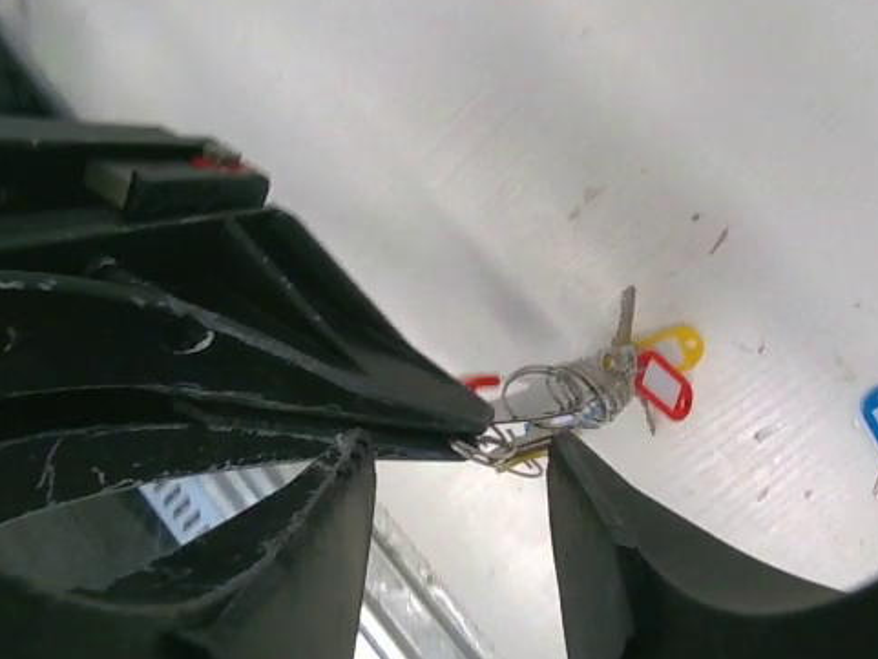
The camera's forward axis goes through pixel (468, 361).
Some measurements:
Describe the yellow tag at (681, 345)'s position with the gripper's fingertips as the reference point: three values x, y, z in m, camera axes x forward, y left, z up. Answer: [0.208, -0.109, 0.025]
